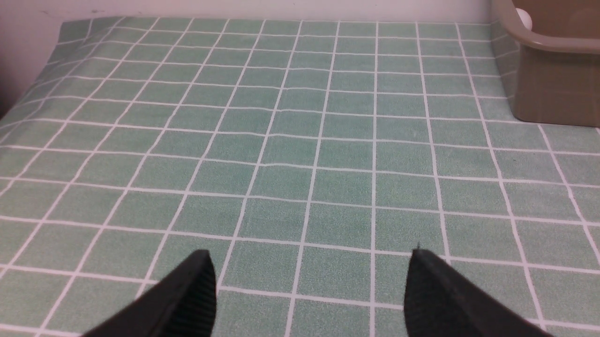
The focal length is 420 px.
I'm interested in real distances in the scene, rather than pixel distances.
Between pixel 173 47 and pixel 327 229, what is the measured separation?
1.071 feet

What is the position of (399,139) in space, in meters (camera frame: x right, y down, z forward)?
(0.085, -0.030, 0.367)

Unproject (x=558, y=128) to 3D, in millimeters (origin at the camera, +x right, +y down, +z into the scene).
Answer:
(224, -40, 371)

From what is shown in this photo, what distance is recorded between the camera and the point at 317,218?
0.995 ft

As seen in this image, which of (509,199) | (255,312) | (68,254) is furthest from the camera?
(509,199)

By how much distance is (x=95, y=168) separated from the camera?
34.7 centimetres

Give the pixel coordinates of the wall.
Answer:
(262, 8)

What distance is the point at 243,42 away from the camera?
0.51m

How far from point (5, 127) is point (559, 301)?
46.7cm

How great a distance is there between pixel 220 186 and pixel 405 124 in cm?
17.5

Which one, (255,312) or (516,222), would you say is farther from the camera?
(516,222)

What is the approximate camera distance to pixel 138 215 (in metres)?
0.31

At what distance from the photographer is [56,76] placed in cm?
46.0

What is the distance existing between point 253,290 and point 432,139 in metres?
0.20

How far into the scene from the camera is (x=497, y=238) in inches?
11.31

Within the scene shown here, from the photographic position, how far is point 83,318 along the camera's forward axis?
25.0cm

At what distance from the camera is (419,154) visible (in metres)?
0.35
